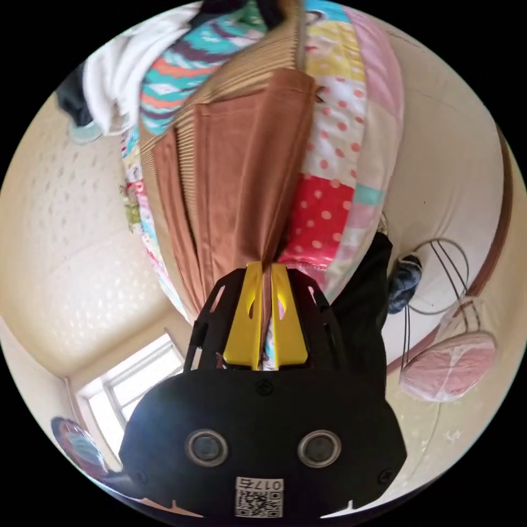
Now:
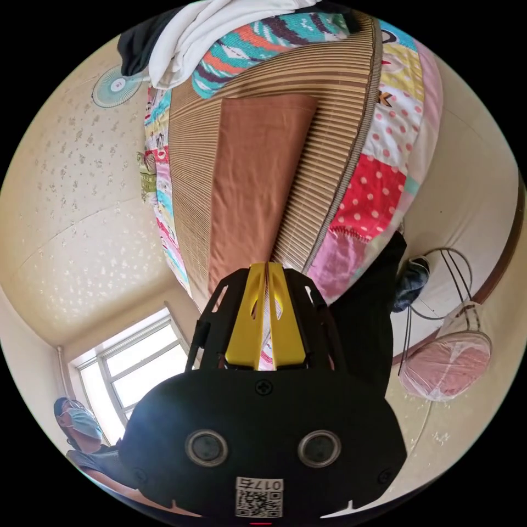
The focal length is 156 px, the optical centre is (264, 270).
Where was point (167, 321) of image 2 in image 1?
[168, 347]
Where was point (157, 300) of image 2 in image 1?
[157, 327]
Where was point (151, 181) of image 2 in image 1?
[134, 213]
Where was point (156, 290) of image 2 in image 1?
[155, 317]
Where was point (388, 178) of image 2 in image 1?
[333, 195]
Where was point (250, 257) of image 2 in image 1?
hidden
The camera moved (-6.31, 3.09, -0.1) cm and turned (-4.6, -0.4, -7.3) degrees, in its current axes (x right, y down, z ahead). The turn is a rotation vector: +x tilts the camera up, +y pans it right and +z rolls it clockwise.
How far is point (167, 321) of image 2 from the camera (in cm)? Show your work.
In image 1: (168, 347)
Lens distortion: too large to triangulate
Depth ~ 163.5 cm
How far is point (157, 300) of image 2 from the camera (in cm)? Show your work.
In image 1: (157, 327)
Lens distortion: too large to triangulate
Depth ~ 162.0 cm
